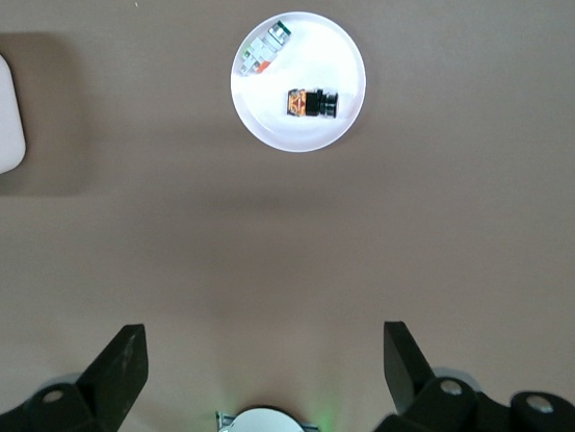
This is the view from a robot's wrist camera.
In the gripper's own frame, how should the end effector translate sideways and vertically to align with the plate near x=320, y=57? Right 5.4 cm and up 18.4 cm
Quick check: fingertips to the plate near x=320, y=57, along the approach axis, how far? 40.2 cm
